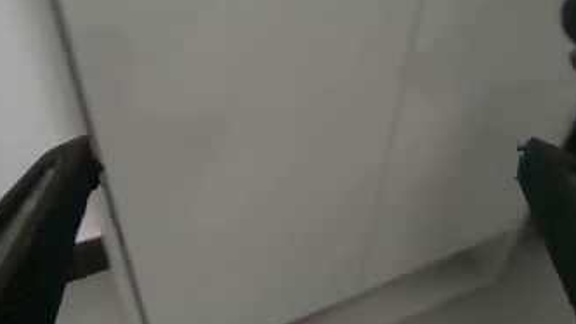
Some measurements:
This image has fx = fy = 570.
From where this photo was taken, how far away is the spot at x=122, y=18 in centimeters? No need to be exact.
25 cm

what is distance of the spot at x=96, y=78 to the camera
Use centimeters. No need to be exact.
26 cm

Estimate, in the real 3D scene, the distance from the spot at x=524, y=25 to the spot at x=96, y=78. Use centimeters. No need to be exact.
31 cm

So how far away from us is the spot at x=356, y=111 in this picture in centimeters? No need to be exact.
38 cm

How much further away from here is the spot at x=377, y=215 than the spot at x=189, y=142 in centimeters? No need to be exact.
16 cm

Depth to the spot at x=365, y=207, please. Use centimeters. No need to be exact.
46 cm

